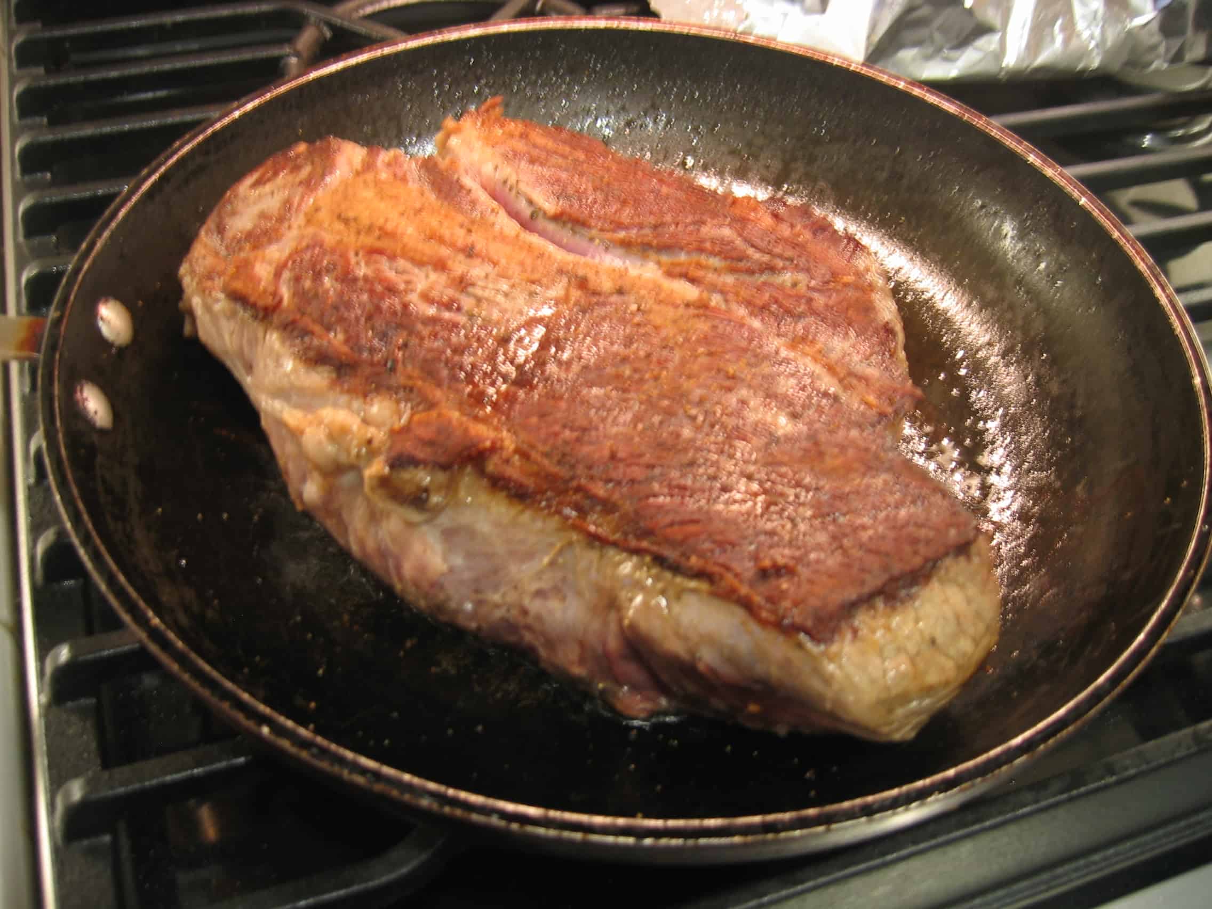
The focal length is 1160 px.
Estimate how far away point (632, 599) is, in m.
0.27
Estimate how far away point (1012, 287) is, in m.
0.36
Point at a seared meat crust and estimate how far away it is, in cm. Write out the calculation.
Location: (600, 418)
Edges: (224, 200), (988, 643)
Size in pixels = √((988 − 224)² + (643 − 200)²) = 883 px
Real size ≈ 21.5 cm
Distance = focal length × real size / size in pixels = 1160 × 21.5 / 883 = 28.2 cm
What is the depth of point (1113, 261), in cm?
33.8
